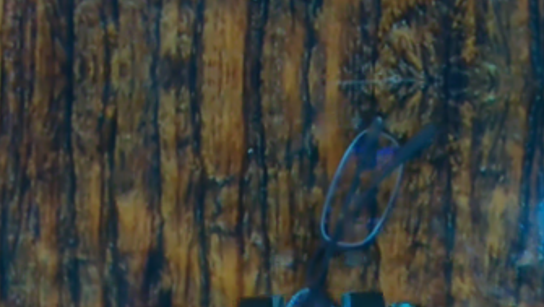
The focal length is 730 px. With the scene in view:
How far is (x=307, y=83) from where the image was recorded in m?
0.30

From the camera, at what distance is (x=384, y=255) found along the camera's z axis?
299mm

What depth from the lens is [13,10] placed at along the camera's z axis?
304 mm

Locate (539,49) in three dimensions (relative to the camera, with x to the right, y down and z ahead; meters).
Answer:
(0.107, -0.042, 0.287)

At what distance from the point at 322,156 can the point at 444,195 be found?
0.05 meters

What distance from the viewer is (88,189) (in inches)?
12.10

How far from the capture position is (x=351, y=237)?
11.79 inches

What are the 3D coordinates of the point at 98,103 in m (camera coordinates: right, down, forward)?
(-0.071, -0.021, 0.304)

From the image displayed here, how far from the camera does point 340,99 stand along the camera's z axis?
296 mm

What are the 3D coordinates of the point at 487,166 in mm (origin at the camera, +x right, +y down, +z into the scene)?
(87, 5, 293)

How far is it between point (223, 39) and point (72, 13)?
0.06 m

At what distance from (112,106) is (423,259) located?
5.55 inches

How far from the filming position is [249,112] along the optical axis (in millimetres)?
299

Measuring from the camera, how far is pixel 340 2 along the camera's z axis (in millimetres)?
293

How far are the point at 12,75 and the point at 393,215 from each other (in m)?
0.17

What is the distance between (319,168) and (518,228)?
8.4cm

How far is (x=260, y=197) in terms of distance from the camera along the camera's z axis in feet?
0.99
